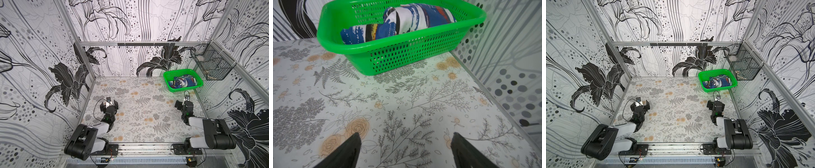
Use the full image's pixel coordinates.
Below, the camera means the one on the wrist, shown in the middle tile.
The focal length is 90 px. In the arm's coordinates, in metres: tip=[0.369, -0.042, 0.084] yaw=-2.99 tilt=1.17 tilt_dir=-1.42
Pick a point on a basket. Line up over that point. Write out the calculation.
Basket: at (411, 55)
Going straight down, the gripper lands at: (406, 149)
Gap right in the image ≈ 0.010 m
Gap up in the image ≈ 0.174 m
Image right, in the arm's axes = (cos(yaw), sin(yaw)) = (cos(-2.99), sin(-2.99)) = (-0.989, -0.151)
Image up, in the arm's axes = (-sin(yaw), cos(yaw)) = (0.151, -0.989)
Move = gap right * image right + gap up * image up = 0.010 * (-0.989, -0.151) + 0.174 * (0.151, -0.989) = (0.016, -0.174) m
New position = tip + move = (0.369, -0.042) + (0.016, -0.174) = (0.385, -0.216) m
Length of the move = sqrt(0.016^2 + (-0.174)^2) = 0.175 m
Lined up to begin with (within 0.02 m)? 0.175 >= 0.02, so no
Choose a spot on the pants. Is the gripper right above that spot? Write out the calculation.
Pants: at (404, 22)
Going straight down, the gripper lands at: (406, 149)
Gap right in the image ≈ -0.007 m
Gap up in the image ≈ 0.181 m
Image right, in the arm's axes = (cos(yaw), sin(yaw)) = (cos(-2.99), sin(-2.99)) = (-0.989, -0.151)
Image up, in the arm's axes = (-sin(yaw), cos(yaw)) = (0.151, -0.989)
Move = gap right * image right + gap up * image up = -0.007 * (-0.989, -0.151) + 0.181 * (0.151, -0.989) = (0.034, -0.178) m
New position = tip + move = (0.369, -0.042) + (0.034, -0.178) = (0.403, -0.220) m
Length of the move = sqrt(0.034^2 + (-0.178)^2) = 0.181 m
Lined up (within 0.02 m)? 0.181 >= 0.02, so no
